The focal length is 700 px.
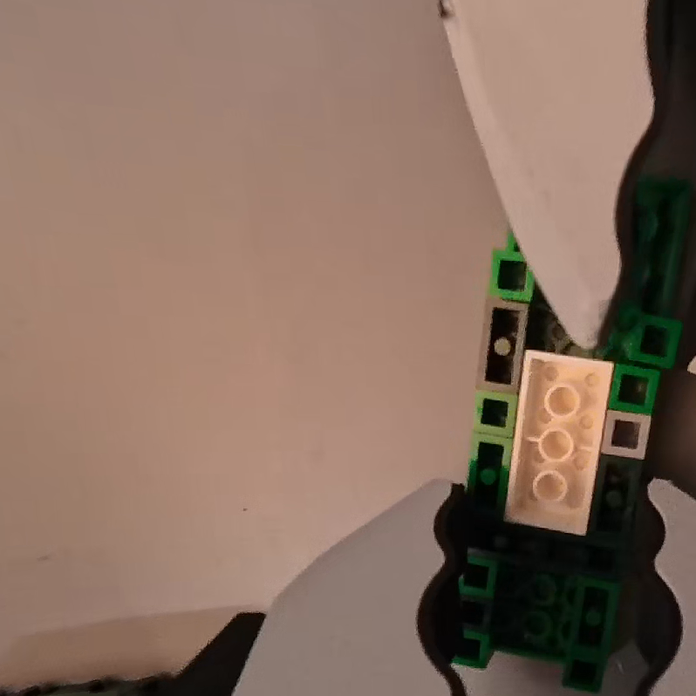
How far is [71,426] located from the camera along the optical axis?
187 millimetres

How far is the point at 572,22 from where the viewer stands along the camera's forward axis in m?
0.084

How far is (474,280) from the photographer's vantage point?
147mm

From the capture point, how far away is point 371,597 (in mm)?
94

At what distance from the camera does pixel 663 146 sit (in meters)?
0.132

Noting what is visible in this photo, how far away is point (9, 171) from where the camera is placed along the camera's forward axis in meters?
0.189

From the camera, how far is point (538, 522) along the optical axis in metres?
0.125
